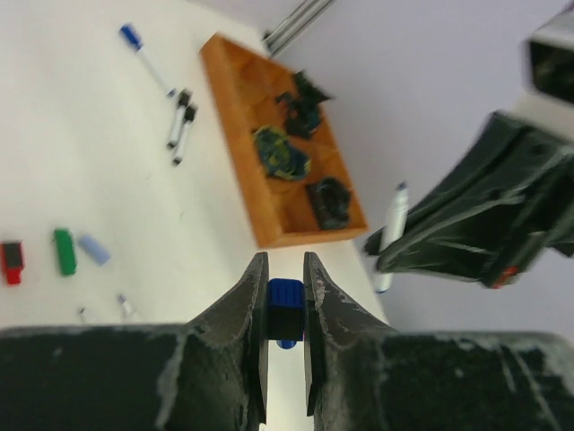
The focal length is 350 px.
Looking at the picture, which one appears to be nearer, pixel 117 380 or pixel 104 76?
pixel 117 380

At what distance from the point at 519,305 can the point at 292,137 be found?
49.3 centimetres

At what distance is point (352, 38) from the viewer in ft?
2.349

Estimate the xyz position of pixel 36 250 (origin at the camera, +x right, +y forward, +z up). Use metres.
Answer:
(-0.216, 0.292, -0.030)

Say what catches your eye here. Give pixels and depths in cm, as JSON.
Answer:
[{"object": "blue-capped pen", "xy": [143, 52], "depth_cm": 47.0}, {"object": "stubby blue pen cap", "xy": [286, 303], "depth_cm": 12.0}]

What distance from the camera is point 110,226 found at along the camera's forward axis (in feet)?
1.140

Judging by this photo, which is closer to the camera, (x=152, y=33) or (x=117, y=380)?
(x=117, y=380)

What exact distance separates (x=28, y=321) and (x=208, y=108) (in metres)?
0.369

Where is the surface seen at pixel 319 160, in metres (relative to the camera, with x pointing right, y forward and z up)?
(0.049, 0.635, 0.099)

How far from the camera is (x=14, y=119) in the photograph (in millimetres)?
319

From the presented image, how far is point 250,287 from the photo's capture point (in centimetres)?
10.2

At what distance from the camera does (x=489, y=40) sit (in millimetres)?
583

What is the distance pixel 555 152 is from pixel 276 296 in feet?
0.567

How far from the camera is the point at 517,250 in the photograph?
214 mm

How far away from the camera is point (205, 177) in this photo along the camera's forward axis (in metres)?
0.472

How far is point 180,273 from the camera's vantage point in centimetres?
38.6

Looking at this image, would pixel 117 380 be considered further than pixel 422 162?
No

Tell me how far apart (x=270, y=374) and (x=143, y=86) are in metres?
0.398
